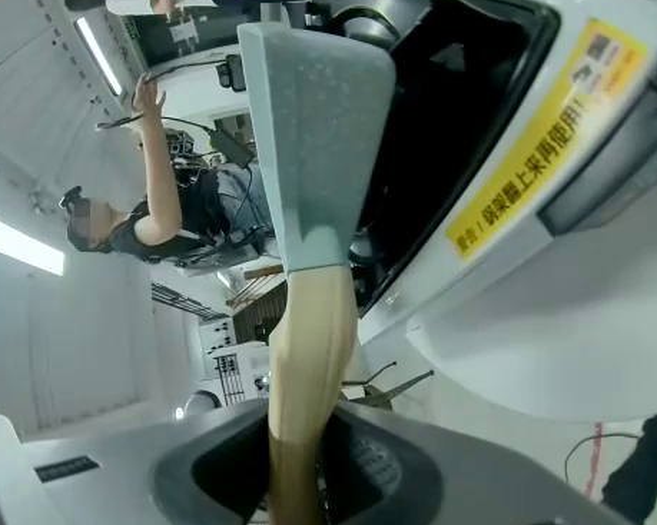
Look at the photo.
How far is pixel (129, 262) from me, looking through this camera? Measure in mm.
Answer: 2189 mm
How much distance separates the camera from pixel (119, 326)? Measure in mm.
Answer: 1712 mm
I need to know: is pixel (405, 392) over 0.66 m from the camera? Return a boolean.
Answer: true
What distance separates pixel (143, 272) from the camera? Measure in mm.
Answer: 2307 mm
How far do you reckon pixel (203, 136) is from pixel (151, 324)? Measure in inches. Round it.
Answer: 100 in
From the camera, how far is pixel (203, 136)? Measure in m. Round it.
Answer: 2.38 m
